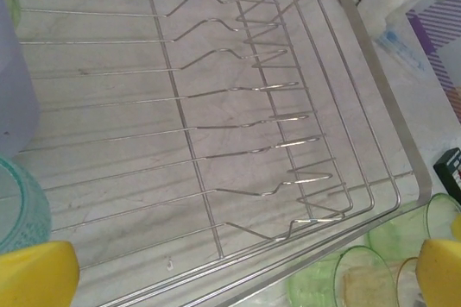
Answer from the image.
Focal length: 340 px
so is the green cup at (345, 291) left of the tool tip or what

no

so is the dish rack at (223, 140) left of the tool tip or what

yes

Along the approach axis only, how far from the fingertips to the green cup at (345, 291)? Roughly is fine.

~0.15 meters

What is the forward (approach-axis) distance from the jaw tips to the dish rack? Roughly is fine.

~0.25 meters

